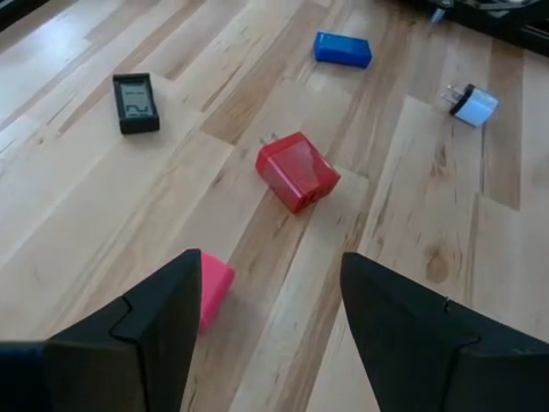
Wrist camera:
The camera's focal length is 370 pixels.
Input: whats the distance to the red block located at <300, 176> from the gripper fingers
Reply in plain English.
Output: I estimate 201 millimetres.
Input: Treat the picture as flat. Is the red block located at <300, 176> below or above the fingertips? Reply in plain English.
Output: The red block located at <300, 176> appears above the fingertips in the picture.
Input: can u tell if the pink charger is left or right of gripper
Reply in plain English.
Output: left
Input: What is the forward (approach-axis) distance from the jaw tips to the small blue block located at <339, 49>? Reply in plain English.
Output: Approx. 360 millimetres.
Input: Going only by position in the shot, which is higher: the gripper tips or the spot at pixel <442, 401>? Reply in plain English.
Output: In the shot, the gripper tips appear higher than the spot at pixel <442, 401>.
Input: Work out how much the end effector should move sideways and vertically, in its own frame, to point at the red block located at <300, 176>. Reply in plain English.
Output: You'd move 39 millimetres to the right and 23 millimetres down.
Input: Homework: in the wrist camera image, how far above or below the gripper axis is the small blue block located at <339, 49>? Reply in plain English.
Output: About 82 millimetres up.
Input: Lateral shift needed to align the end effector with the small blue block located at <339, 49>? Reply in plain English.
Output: It comes to 103 millimetres to the right.
